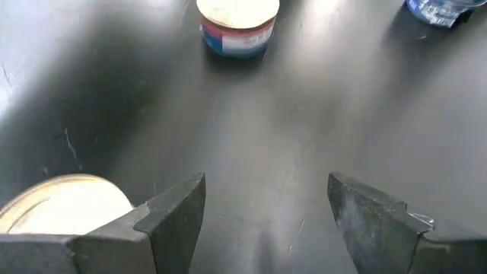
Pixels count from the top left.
depth at the pale-topped tin located at (68, 202) (cm) ... 15.2
sideways alignment to the pale-topped tin located at (68, 202) (cm) ... left by 12.0
Image up/down needed from the gripper axis for the pale-topped tin located at (68, 202) ... down
